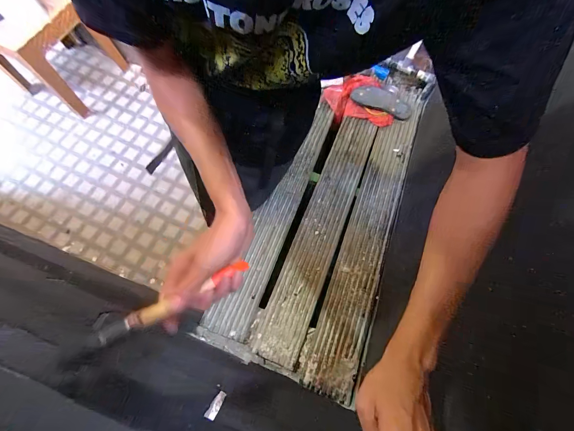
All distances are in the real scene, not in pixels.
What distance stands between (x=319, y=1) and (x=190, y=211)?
1.305m

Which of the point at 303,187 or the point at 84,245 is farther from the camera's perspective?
the point at 84,245

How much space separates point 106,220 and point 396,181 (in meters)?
1.465

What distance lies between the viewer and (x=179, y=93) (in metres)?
0.371

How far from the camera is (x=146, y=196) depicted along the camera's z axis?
1.449 metres

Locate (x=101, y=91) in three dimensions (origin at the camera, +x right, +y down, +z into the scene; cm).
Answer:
(-126.6, -85.1, 175.2)

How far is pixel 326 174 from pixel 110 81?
180.5 centimetres

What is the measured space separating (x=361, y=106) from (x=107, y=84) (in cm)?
178.7

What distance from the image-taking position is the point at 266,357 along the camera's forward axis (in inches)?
28.31

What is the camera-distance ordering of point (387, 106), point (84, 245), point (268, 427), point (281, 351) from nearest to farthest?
1. point (268, 427)
2. point (281, 351)
3. point (387, 106)
4. point (84, 245)

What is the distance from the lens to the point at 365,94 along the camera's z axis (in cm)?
101.9

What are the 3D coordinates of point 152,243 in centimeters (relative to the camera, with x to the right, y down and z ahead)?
(-70.6, 15.0, 135.0)

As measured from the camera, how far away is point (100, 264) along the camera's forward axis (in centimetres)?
129.7

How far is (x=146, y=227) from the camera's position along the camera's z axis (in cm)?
139.4

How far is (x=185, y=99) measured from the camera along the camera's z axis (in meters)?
0.371

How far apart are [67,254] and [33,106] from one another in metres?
1.056

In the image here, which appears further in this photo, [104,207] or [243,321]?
[104,207]

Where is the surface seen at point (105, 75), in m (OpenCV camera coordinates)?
(-1.269, -0.978, 1.789)

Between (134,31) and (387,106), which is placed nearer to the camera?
(134,31)

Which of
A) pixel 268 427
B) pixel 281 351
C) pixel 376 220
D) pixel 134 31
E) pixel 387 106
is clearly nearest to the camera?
pixel 134 31

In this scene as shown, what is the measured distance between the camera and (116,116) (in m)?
1.699

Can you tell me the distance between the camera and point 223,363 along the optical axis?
0.507 metres

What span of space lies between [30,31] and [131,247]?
116.7cm
